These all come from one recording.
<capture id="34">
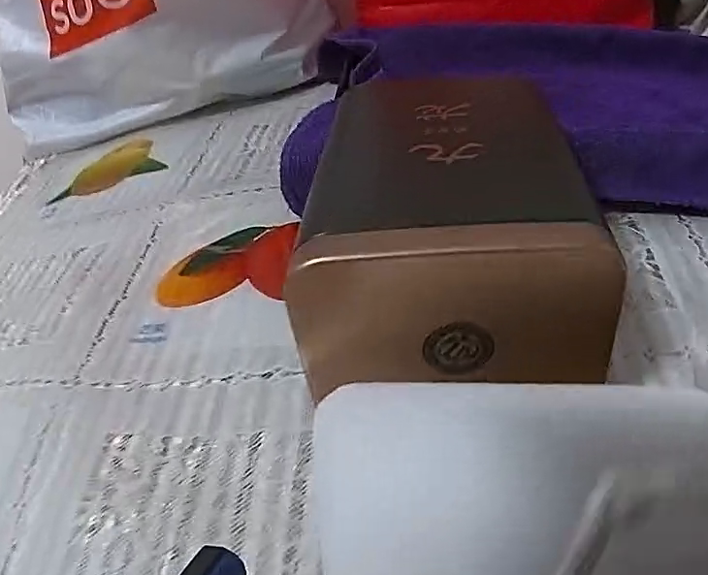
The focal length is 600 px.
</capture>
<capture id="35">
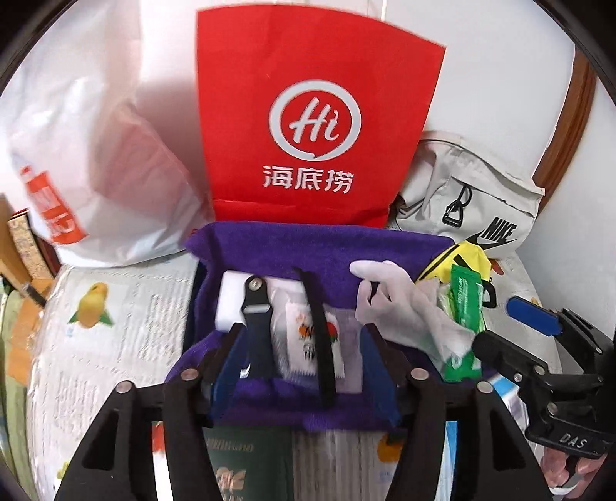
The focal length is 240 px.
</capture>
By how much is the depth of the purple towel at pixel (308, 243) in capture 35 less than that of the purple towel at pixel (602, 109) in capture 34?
0.051 metres.
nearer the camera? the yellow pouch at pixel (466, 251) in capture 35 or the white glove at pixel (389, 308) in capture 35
The white glove.
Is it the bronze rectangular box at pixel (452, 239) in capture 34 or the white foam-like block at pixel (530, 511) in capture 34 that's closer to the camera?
The white foam-like block.
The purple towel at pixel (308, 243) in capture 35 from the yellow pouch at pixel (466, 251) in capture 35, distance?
About 0.210 metres.
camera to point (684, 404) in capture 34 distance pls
About 0.089 metres.
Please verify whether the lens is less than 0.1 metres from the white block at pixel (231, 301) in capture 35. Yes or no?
No.
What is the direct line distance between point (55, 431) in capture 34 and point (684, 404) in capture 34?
About 0.194 metres.
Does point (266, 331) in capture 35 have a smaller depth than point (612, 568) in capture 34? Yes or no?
No.
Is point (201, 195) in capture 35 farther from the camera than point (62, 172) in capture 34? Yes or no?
No.
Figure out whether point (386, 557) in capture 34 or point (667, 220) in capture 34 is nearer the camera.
Point (386, 557) in capture 34.
